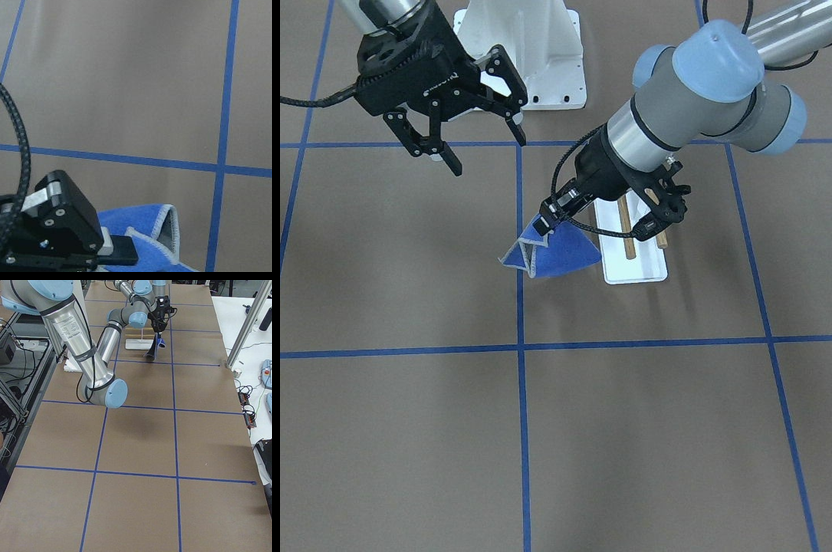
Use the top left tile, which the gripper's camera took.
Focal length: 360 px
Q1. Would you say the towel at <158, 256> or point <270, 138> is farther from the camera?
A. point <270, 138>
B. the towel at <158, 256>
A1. A. point <270, 138>

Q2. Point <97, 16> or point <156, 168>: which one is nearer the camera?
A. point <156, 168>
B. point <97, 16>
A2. A. point <156, 168>

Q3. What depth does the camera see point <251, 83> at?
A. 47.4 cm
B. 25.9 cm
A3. A. 47.4 cm

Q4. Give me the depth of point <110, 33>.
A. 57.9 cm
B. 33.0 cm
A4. A. 57.9 cm

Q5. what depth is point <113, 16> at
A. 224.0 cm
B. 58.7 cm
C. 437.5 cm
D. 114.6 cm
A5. B. 58.7 cm

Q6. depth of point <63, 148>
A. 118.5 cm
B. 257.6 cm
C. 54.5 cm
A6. C. 54.5 cm

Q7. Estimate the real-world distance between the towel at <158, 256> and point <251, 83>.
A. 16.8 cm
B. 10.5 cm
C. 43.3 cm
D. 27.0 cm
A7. D. 27.0 cm

